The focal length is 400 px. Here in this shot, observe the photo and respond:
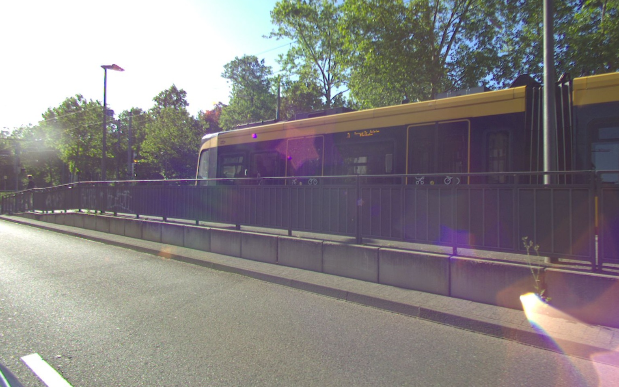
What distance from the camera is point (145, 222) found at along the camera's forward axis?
9837 mm

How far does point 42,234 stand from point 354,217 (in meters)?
11.1

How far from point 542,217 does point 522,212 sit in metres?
0.20

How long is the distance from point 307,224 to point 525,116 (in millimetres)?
4807

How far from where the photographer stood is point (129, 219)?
1054 centimetres

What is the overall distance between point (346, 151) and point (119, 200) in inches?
276

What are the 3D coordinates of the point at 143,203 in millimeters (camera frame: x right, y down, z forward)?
(-4112, 231, 10240)

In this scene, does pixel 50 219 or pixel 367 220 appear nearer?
pixel 367 220

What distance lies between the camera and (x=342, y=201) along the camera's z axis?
592cm

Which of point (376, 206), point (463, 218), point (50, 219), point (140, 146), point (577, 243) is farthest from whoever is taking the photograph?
point (140, 146)

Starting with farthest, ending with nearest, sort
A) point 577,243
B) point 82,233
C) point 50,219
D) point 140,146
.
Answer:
point 140,146 → point 50,219 → point 82,233 → point 577,243

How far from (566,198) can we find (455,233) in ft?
4.02

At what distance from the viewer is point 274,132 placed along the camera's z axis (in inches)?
495

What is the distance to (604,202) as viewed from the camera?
3.72 meters

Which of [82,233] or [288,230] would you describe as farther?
[82,233]

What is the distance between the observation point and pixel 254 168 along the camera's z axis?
52.8ft

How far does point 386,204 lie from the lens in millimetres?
5404

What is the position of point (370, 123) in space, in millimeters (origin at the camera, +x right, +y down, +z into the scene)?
(1531, -1710, 10069)

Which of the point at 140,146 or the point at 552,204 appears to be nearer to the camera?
the point at 552,204

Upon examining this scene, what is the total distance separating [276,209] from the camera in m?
6.91

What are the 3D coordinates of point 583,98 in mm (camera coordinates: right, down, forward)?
(4855, -1625, 6947)

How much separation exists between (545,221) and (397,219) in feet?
5.73

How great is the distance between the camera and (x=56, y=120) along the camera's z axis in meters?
47.2
